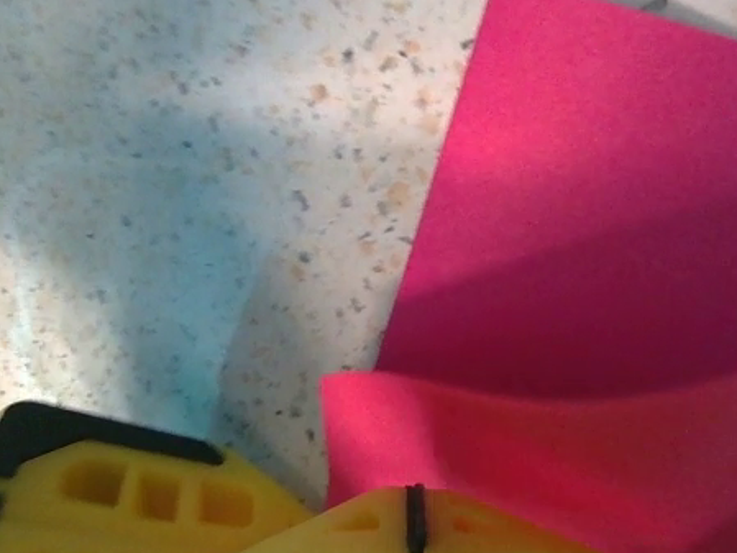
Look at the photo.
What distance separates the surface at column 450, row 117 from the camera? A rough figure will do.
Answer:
10 centimeters
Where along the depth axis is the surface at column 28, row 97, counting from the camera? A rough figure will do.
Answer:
19 centimeters
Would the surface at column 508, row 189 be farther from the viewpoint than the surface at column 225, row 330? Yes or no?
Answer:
No
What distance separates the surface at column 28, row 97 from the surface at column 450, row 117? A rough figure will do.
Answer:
14 centimeters
